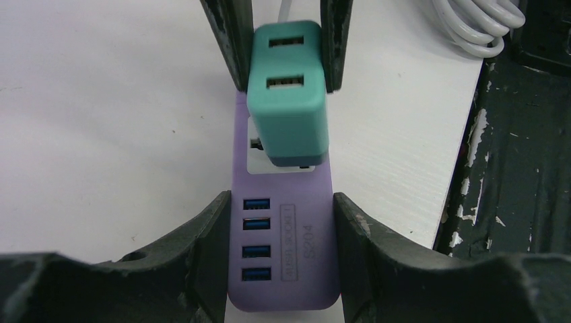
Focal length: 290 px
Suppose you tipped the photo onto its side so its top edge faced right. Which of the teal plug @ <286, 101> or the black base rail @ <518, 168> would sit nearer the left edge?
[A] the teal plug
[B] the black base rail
[B] the black base rail
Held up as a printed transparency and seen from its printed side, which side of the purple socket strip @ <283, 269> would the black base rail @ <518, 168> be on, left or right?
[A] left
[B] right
[B] right
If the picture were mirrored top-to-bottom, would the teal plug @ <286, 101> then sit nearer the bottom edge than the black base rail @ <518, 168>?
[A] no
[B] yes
[B] yes
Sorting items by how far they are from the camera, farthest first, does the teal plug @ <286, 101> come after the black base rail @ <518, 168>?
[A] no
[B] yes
[B] yes
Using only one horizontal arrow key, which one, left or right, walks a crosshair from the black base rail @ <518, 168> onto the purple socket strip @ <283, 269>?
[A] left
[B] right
[A] left
